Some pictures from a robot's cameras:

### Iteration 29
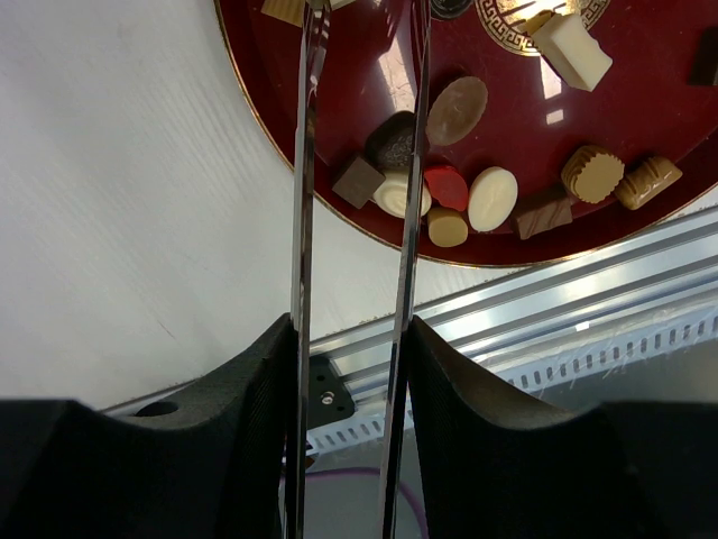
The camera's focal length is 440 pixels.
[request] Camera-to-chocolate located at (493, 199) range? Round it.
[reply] around 25 centimeters
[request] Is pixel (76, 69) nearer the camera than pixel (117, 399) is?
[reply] yes
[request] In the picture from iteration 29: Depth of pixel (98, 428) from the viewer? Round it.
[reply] around 4 centimeters

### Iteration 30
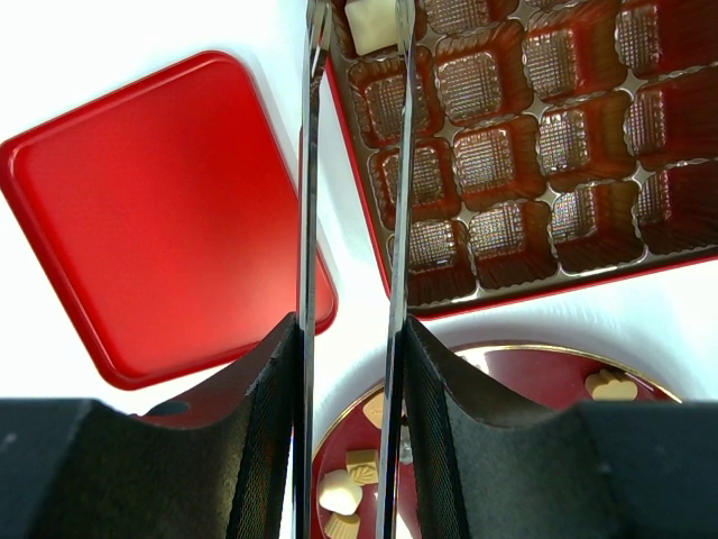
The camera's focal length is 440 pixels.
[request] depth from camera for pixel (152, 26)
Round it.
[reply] around 26 centimeters
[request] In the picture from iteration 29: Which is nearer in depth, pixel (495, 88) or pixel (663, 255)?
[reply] pixel (495, 88)
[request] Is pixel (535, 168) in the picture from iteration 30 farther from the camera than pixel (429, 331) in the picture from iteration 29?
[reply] yes

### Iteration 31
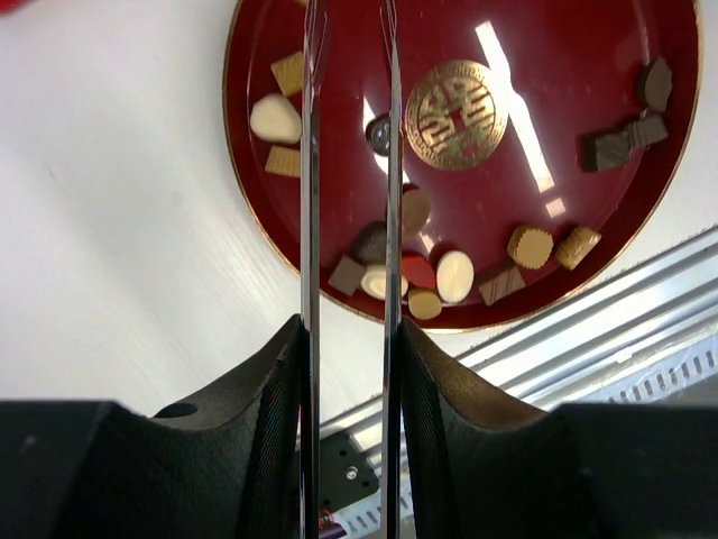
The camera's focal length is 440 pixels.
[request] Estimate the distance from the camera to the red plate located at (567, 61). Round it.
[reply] around 29 centimeters
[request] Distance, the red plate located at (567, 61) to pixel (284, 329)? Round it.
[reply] around 28 centimeters
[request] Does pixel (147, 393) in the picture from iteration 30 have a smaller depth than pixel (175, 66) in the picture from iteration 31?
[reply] no

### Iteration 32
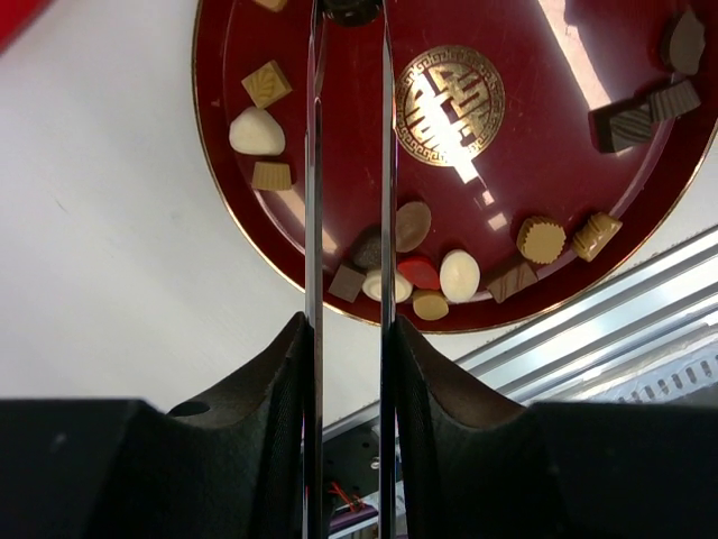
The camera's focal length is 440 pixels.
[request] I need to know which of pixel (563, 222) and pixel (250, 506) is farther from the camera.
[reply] pixel (563, 222)
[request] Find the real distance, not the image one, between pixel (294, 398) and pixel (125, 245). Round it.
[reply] around 29 centimeters
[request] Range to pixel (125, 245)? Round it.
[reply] around 33 centimeters
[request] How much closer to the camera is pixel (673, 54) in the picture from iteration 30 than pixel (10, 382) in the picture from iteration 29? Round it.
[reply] 11 centimeters
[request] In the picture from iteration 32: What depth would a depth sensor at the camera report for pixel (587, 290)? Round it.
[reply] around 30 centimeters

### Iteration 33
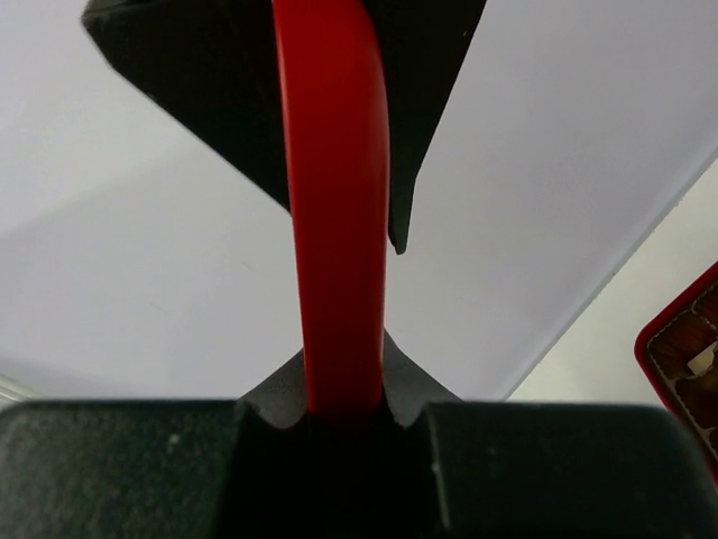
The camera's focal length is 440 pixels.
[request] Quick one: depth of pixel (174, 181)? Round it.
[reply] around 53 centimeters

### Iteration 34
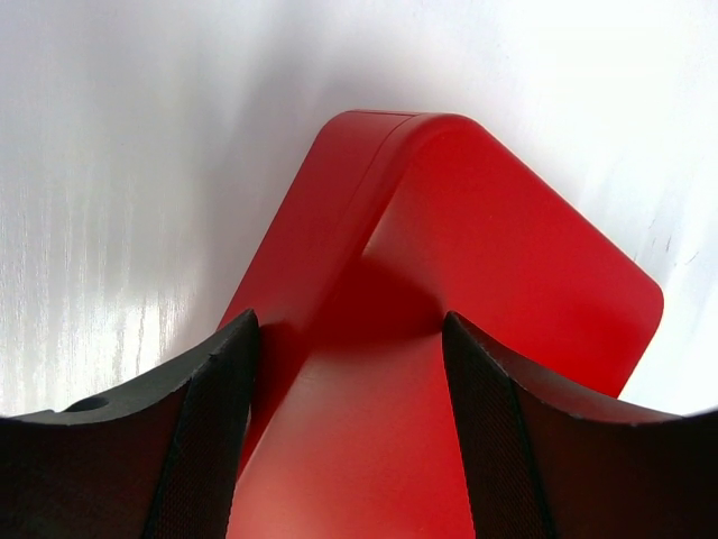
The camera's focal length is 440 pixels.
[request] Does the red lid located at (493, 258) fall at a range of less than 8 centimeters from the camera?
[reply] no
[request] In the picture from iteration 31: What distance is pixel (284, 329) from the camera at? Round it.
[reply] around 13 centimeters
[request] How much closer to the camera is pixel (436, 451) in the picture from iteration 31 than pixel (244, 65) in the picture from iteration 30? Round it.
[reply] 19 centimeters
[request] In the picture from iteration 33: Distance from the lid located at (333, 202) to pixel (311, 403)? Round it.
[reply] around 4 centimeters
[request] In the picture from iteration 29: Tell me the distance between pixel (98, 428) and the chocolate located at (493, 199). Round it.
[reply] around 24 centimeters
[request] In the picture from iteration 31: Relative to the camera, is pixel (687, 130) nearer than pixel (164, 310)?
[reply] yes
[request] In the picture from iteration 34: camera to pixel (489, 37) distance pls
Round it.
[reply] around 20 centimeters
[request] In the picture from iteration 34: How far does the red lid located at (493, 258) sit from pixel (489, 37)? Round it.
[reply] around 11 centimeters
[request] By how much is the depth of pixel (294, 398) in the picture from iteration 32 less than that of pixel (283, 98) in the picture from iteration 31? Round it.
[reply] 19 centimeters
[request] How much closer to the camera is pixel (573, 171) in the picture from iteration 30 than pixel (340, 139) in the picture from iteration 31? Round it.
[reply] 5 centimeters
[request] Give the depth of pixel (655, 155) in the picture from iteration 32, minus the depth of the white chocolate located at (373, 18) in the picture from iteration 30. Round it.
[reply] 4 centimeters
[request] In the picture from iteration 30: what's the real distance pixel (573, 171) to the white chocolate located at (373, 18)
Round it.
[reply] around 14 centimeters
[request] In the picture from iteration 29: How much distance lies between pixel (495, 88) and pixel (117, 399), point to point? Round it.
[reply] around 35 centimeters
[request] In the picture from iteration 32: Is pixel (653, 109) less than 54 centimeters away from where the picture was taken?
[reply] yes
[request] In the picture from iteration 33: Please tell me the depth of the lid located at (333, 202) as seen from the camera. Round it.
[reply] around 6 centimeters
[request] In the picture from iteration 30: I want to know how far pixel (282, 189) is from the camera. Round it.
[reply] around 28 centimeters
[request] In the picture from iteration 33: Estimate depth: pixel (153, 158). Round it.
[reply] around 52 centimeters
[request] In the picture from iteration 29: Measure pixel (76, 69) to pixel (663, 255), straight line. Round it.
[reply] around 37 centimeters
